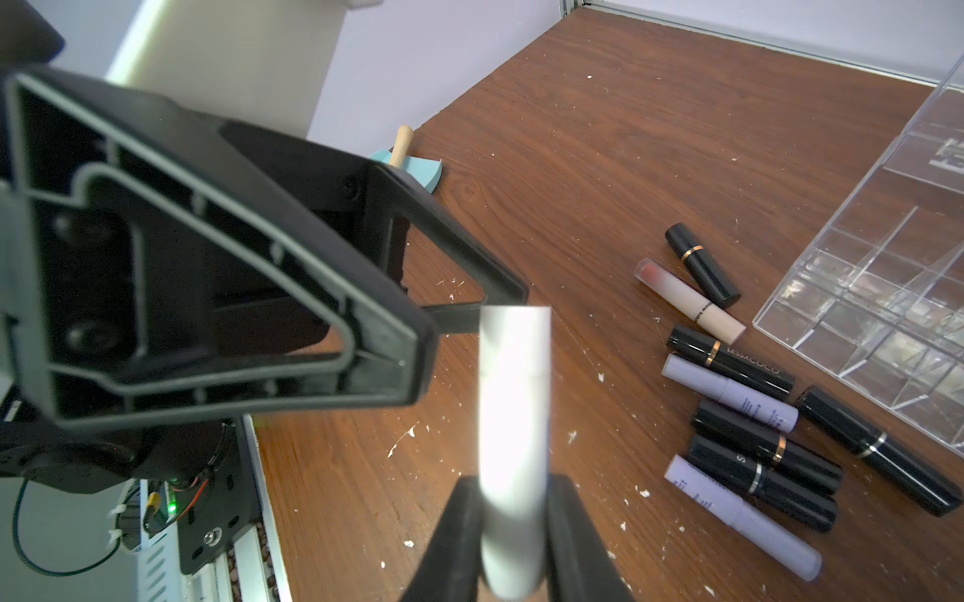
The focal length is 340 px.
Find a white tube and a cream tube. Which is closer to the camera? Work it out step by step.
White tube: pixel (510, 406), depth ≈ 9.0 cm
Cream tube: pixel (714, 320), depth ≈ 26.8 cm
Depths: 9.0 < 26.8
Closer: white tube
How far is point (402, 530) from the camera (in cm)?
26.5
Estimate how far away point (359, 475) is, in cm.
29.6
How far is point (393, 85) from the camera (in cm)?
51.6
